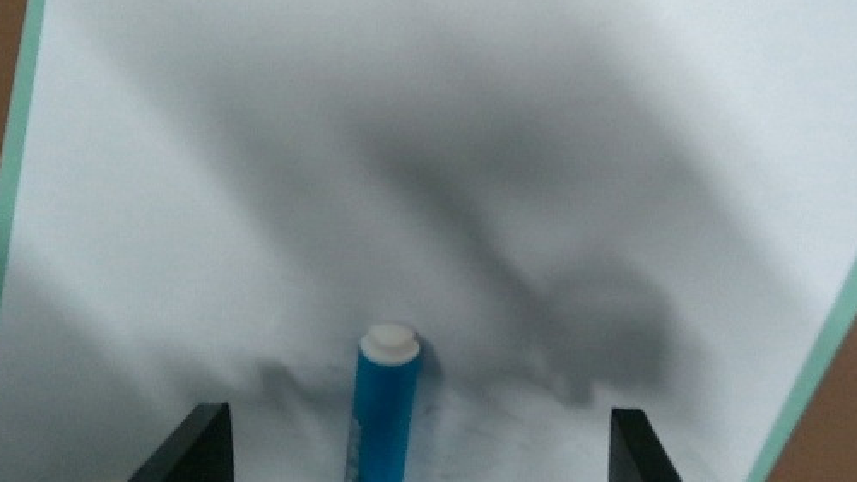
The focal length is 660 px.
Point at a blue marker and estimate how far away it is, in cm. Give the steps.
Pixel: (389, 358)
Edge pixels: (348, 456), (404, 462)
Size in the image = sqrt((404 - 348)^2 + (462 - 456)^2) = 56 px
Actual size: about 1.5 cm
Distance = focal length * actual size / size in the image = 660 * 1.5 / 56 = 17.7 cm
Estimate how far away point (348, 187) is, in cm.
16.8
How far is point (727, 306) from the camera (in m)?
0.170
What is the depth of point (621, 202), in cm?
16.5
